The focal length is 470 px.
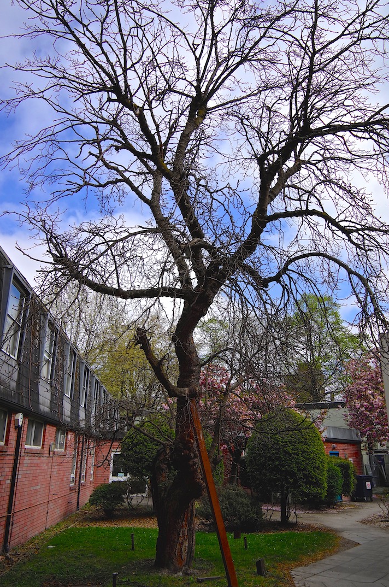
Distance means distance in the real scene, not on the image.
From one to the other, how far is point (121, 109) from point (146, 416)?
593 centimetres

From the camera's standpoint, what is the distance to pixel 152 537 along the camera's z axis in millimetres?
11973

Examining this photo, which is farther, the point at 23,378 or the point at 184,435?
the point at 23,378

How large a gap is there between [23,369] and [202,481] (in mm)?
4866

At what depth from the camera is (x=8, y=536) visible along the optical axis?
9702 millimetres

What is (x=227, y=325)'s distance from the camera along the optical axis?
28.0 ft

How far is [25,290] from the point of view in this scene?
982 cm

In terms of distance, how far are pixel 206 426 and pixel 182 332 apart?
4.29m

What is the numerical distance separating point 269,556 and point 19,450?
18.8ft

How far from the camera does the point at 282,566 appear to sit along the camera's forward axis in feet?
28.5

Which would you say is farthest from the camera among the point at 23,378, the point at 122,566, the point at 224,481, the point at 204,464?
the point at 224,481

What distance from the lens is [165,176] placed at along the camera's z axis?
757 centimetres

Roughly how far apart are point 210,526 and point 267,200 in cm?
1050

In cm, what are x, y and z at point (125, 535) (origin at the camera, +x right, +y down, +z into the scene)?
(-181, 634, 1229)

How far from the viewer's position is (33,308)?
5441 mm

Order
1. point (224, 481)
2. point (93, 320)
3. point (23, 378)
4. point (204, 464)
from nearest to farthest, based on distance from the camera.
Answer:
1. point (93, 320)
2. point (204, 464)
3. point (23, 378)
4. point (224, 481)

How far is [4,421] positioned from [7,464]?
0.91 metres

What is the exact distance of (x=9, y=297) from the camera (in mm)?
8633

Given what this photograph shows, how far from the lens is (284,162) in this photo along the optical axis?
24.2 ft

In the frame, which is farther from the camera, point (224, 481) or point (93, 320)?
point (224, 481)

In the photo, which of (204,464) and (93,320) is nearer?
(93,320)

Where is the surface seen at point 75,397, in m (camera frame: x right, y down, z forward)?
(-4.62, 4.00, 18.17)

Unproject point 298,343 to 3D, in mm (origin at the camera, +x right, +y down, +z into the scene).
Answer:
(1596, 767, 7201)
